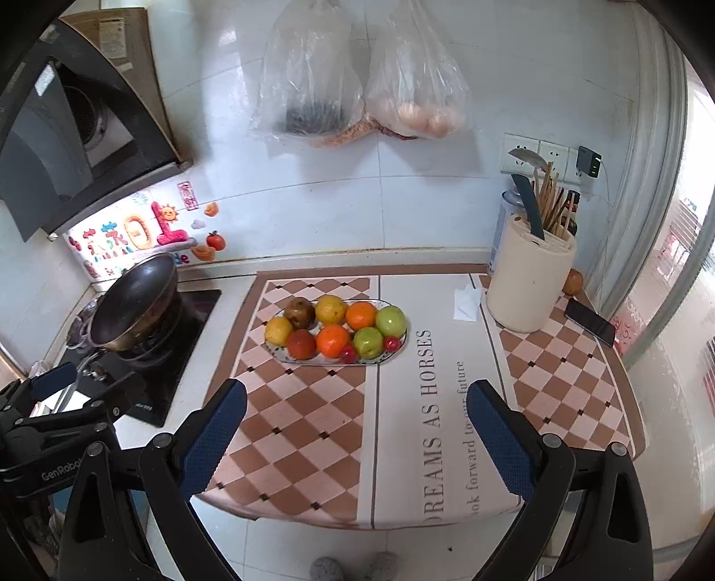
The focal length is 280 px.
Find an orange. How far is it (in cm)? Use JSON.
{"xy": [361, 313], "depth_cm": 51.8}
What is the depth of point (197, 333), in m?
0.59
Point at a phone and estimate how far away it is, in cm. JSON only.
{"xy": [579, 313], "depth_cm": 50.5}
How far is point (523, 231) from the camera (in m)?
0.41
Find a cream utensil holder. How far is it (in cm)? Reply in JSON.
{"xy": [532, 267], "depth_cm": 40.8}
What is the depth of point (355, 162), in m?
0.52
